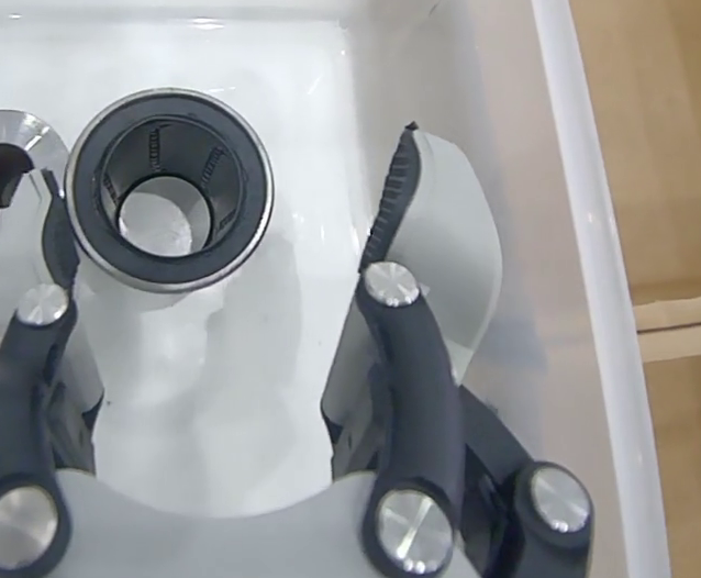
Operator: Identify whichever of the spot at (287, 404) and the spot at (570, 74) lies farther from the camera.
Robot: The spot at (287, 404).
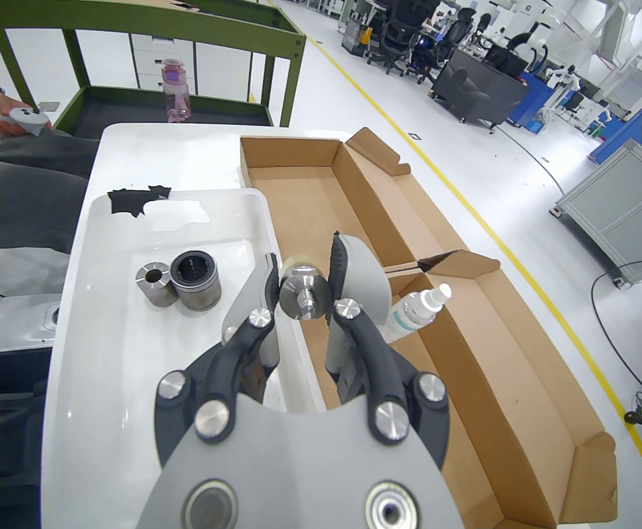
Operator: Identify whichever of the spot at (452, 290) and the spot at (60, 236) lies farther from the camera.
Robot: The spot at (60, 236).
